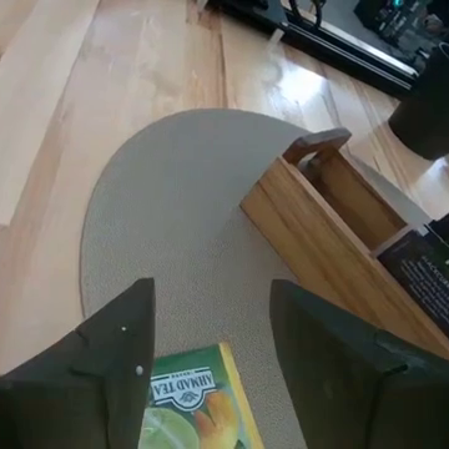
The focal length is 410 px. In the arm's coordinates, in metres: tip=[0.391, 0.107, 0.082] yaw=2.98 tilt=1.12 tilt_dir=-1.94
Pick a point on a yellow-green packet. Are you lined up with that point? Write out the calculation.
Yellow-green packet: at (186, 405)
Going straight down, the gripper lands at: (117, 403)
Offset right in the picture ≈ 0.029 m
Offset up in the picture ≈ 0.001 m
Picture right, in the arm's axes = (cos(yaw), sin(yaw)) = (cos(2.98), sin(2.98)) = (-0.987, 0.161)
Picture up, in the arm's axes = (-sin(yaw), cos(yaw)) = (-0.161, -0.987)
Move = offset right * picture right + offset up * picture up = 0.029 * (-0.987, 0.161) + 0.001 * (-0.161, -0.987) = (-0.029, 0.004) m
Target = tip + move = (0.391, 0.107) + (-0.029, 0.004) = (0.362, 0.111) m
Length of the move = sqrt((-0.029)^2 + 0.004^2) = 0.029 m
Lined up (within 0.02 m)? 0.029 >= 0.02, so no
